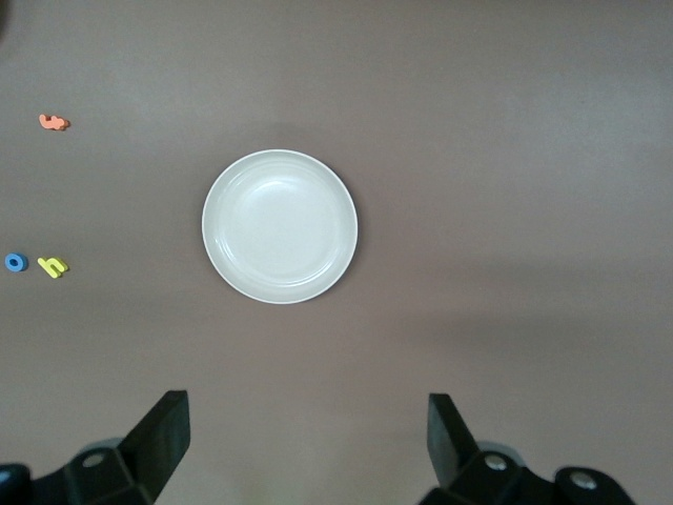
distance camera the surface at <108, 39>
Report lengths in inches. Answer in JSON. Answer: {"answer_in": 19.7}
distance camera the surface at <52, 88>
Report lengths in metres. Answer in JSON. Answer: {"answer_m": 0.514}
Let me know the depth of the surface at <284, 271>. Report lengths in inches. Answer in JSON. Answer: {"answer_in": 21.6}
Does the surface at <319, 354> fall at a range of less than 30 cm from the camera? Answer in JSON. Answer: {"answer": false}
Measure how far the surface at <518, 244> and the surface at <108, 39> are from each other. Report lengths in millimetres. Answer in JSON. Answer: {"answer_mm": 585}
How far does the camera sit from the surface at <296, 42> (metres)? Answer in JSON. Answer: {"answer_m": 0.496}
